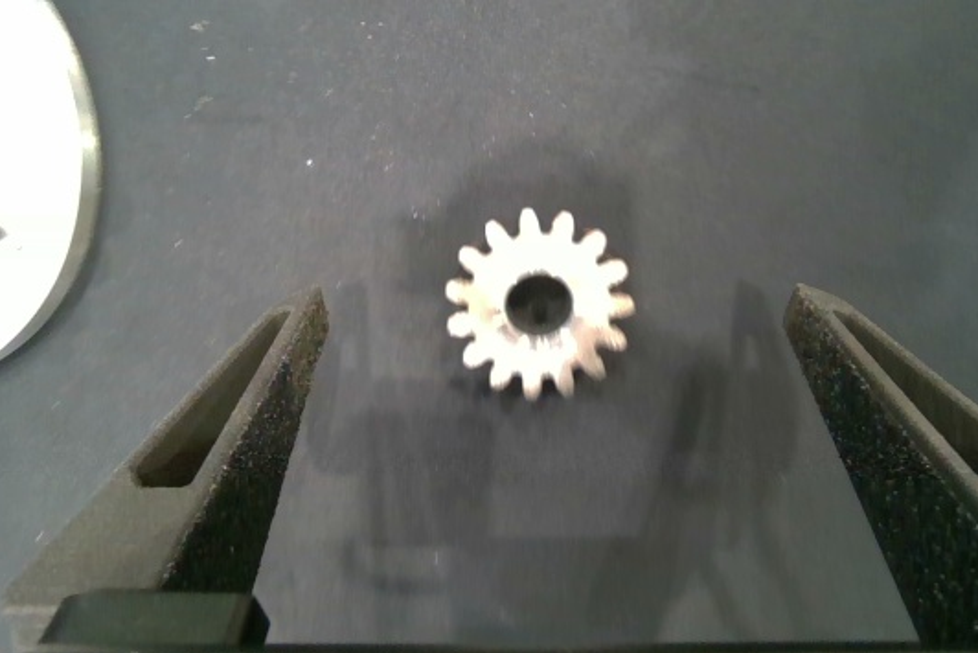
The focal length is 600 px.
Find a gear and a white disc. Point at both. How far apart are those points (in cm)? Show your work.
Gear: at (539, 300), depth: about 15.8 cm
White disc: at (0, 120), depth: about 14.8 cm
Gap across the image: about 14.2 cm
Depth gap = 15.8 - 14.8 = 1.0 cm
Total distance = sqrt(gap across the image^2 + depth gap^2) = sqrt(14.2^2 + 1.0^2) = 14.2 cm
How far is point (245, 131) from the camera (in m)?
0.155
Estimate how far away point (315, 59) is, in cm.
15.1
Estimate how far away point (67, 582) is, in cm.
6.5
